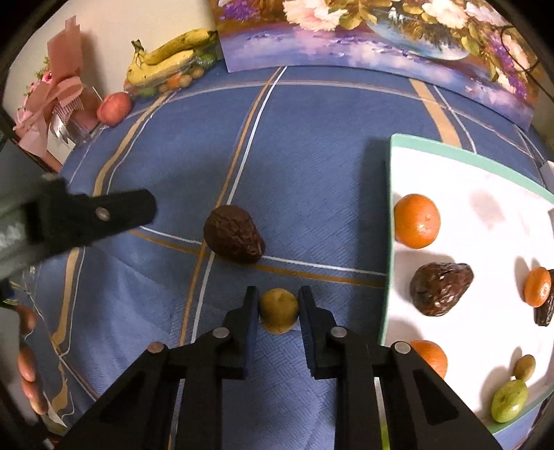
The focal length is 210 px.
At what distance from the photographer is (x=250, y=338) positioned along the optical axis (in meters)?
0.083

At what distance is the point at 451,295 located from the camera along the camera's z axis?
3.37 inches

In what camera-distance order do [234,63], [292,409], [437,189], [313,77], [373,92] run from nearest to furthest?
[292,409] < [437,189] < [373,92] < [313,77] < [234,63]

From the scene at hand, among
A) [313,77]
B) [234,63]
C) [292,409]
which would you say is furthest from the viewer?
[234,63]

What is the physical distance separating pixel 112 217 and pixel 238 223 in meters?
0.079

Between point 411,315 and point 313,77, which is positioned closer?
point 411,315

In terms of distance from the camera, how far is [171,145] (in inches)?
8.49

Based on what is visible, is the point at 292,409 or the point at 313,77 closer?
the point at 292,409

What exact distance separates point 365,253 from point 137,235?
0.667 feet

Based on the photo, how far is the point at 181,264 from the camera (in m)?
0.157

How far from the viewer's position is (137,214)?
0.268 ft

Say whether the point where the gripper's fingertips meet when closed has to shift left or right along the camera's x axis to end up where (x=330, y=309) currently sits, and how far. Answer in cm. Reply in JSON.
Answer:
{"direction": "right", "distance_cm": 3.4}

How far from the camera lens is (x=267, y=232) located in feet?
0.504

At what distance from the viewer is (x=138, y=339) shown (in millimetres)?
139

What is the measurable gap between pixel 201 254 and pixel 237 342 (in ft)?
0.314

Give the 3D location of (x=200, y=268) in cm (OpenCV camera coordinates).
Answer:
(-5.7, 2.4, 15.3)

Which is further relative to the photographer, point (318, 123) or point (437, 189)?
point (318, 123)

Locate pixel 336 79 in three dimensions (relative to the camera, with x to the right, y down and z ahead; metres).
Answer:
(0.079, -0.208, 0.213)

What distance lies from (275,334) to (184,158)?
0.193m

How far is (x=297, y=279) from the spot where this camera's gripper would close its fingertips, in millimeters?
18

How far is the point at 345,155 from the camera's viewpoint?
0.536 ft

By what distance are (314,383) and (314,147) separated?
0.183 m

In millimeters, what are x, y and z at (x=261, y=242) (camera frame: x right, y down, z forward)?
(-9, 4, 138)

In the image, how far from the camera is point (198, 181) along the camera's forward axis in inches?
7.26

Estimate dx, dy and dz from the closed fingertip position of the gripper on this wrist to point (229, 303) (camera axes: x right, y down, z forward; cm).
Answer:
(-3.3, 0.9, 1.1)

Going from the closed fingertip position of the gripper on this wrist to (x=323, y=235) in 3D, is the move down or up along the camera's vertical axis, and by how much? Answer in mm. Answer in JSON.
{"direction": "up", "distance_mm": 38}

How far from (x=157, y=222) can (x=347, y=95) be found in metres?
0.246
